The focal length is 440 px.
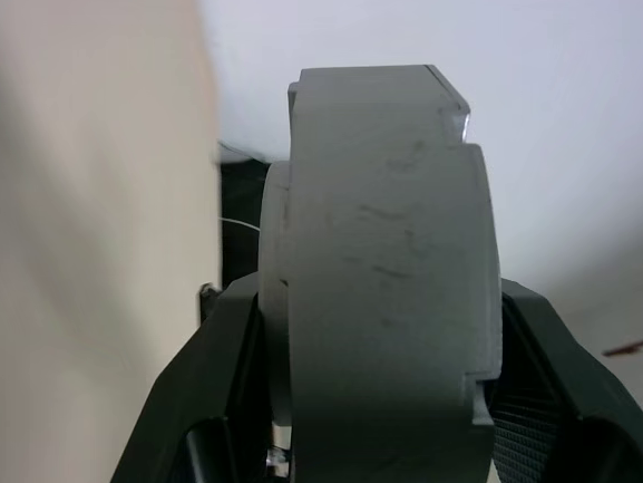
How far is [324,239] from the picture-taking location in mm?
66

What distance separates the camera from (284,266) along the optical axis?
6.5 cm

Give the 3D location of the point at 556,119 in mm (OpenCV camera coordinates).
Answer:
(454, -235, 835)

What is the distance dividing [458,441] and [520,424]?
1.1cm

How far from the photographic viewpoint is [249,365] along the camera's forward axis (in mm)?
69

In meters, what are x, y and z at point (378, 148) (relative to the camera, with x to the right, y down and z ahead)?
(0.010, -0.016, 0.077)

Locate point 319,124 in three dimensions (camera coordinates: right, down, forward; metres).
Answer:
(0.000, -0.021, 0.079)

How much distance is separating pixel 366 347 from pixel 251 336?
2.0 centimetres

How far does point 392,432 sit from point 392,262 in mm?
25

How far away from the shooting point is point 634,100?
2.658ft

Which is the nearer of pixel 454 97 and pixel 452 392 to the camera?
pixel 452 392

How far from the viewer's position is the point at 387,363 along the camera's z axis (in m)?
0.06

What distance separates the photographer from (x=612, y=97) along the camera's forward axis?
2.647ft

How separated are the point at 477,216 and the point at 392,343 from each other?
25 mm

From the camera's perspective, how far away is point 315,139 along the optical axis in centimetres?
7.7

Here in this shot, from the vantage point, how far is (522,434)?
0.07 m

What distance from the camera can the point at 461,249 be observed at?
0.07 meters

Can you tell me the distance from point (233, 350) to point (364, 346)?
0.069 ft

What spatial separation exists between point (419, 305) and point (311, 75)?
58 millimetres
